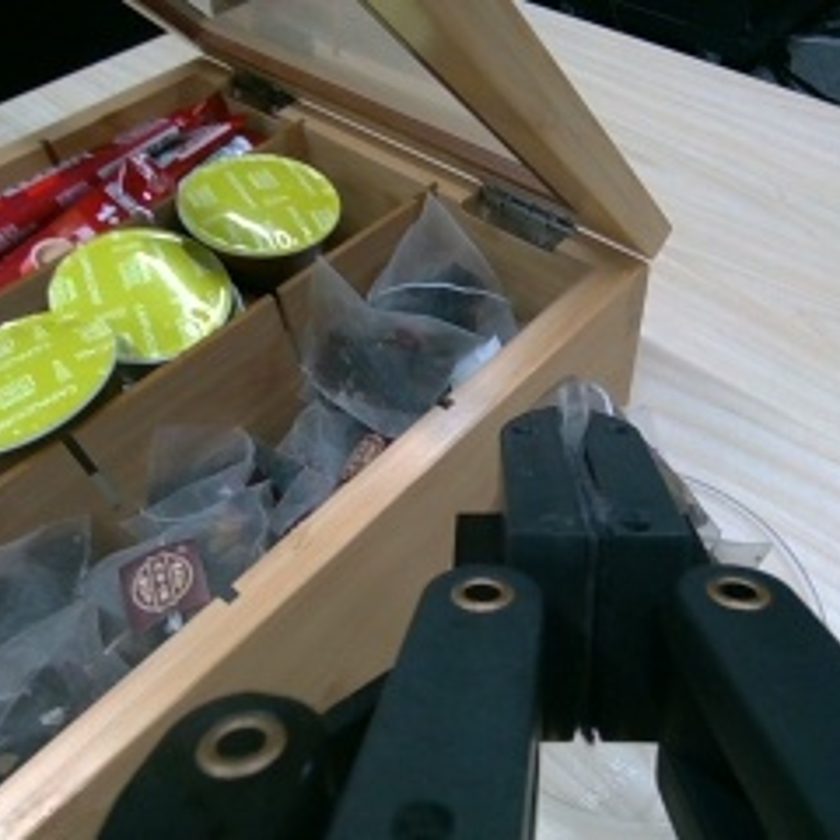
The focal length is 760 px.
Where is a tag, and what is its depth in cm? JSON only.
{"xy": [166, 586], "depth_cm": 18.3}
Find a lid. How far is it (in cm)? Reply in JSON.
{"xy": [358, 54], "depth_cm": 23.9}
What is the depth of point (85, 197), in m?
0.256
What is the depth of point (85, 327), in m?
0.213
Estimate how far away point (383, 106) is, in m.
0.255
